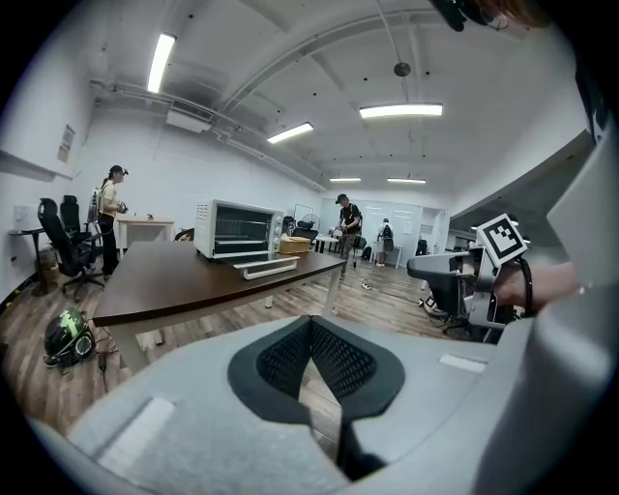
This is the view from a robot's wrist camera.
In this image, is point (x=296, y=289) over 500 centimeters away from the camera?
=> Nope.
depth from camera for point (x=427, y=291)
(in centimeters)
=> Point (x=427, y=291) sits about 257.2 centimeters away.
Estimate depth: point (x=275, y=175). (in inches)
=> Roughly 183.9 inches.
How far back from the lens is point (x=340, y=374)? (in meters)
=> Maybe 0.070 meters.
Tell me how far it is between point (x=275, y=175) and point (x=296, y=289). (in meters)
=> Straight line: 4.101 meters.
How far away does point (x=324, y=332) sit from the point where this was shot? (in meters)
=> I'd say 0.088 meters.
